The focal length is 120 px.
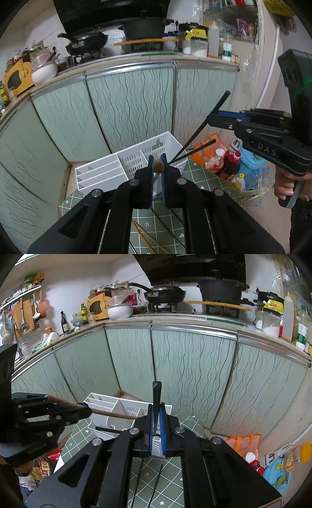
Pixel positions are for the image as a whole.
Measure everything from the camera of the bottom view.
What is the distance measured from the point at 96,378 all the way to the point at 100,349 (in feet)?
0.806

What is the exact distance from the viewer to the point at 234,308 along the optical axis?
538mm

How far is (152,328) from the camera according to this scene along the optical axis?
2.031 feet

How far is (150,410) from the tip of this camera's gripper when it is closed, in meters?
0.020

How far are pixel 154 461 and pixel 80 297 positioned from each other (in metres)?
1.608

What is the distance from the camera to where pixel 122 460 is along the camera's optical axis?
0.053 metres

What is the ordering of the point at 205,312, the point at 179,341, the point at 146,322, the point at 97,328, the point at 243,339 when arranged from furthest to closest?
the point at 97,328
the point at 205,312
the point at 146,322
the point at 179,341
the point at 243,339

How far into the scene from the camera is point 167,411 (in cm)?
26.4

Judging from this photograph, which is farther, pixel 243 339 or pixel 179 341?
pixel 179 341

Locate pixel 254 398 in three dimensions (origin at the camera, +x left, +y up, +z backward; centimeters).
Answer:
(-49.9, -9.8, -44.4)

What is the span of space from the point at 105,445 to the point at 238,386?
1.966 feet

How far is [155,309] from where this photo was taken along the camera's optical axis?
0.874 meters

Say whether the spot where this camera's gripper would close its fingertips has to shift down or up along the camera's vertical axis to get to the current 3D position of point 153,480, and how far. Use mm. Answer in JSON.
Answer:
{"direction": "down", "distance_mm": 262}

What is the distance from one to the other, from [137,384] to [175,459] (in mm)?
733

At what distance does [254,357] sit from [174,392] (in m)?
0.537

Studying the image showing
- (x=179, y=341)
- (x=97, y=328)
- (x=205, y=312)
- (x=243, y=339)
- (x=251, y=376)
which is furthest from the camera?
(x=97, y=328)

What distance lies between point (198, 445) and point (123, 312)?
2.794 ft

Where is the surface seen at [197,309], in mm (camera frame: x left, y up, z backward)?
(-380, 633, -907)

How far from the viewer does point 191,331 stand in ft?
1.664

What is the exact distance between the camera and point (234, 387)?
49.5 cm

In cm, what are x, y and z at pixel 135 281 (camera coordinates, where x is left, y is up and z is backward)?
(23.2, 113.6, -104.3)

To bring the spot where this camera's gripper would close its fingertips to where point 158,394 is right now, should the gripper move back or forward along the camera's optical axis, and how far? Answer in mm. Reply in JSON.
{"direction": "back", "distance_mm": 25}

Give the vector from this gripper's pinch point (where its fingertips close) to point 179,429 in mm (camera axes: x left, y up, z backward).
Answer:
(-17, 0, 49)

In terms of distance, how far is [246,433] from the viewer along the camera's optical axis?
1.813 ft

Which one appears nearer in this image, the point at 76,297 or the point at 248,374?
the point at 248,374

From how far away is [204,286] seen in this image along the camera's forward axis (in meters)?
0.525
